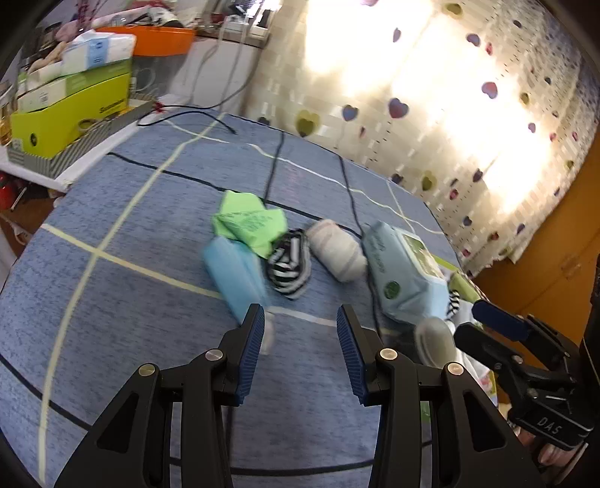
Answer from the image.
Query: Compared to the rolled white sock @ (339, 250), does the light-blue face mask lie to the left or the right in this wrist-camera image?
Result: Left.
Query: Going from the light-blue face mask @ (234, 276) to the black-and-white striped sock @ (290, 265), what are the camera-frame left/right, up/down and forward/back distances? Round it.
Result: 0.05 m right, then 0.01 m up, then 0.04 m forward.
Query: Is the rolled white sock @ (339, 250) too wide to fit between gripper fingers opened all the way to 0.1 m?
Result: No.
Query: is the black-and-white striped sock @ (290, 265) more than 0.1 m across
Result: No.
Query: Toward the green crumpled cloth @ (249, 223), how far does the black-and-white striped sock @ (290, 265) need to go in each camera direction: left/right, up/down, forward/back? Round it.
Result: 0.05 m left, then 0.05 m up, then 0.03 m forward.
